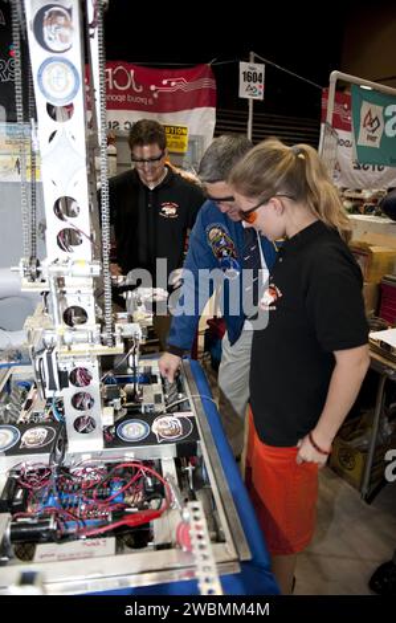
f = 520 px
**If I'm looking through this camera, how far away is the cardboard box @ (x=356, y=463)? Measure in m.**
2.319 m

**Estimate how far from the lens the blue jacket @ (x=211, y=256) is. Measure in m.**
1.939 m

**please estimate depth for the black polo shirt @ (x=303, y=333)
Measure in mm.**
1289 mm

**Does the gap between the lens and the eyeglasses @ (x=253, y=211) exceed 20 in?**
Yes

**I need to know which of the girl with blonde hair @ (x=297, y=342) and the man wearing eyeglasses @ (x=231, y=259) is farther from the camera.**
The man wearing eyeglasses

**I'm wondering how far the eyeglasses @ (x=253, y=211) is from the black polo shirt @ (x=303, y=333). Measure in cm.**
33.5 cm

